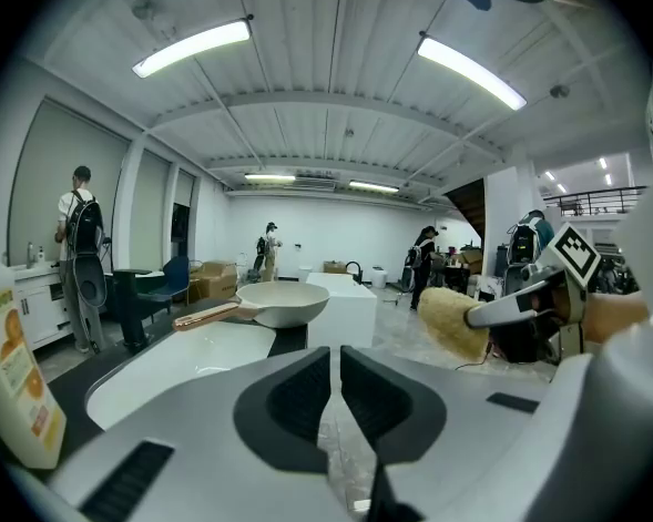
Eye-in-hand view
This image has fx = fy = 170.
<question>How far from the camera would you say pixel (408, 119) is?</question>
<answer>1568 mm</answer>
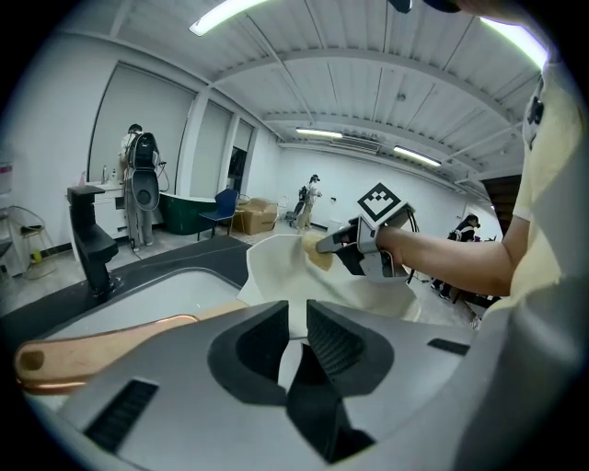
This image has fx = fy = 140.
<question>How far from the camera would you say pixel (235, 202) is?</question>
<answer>2017 mm</answer>
